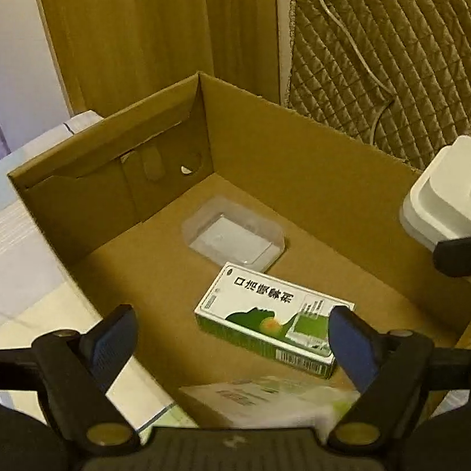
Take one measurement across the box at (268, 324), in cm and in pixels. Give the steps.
Physical span ≈ 5.9 cm
Edge pixels: (259, 354), (283, 281)
Span in the image = √((283 − 259)² + (354 − 281)²) = 77 px
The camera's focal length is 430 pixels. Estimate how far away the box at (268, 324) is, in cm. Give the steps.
Depth = focal length × physical span ÷ span in the image = 430 × 5.9 ÷ 77 = 32.9 cm
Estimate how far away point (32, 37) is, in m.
0.579
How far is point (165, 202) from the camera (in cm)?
44.1
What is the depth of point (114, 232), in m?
0.416
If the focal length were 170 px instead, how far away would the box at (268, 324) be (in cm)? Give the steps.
Depth = focal length × physical span ÷ span in the image = 170 × 5.9 ÷ 77 = 13.0 cm
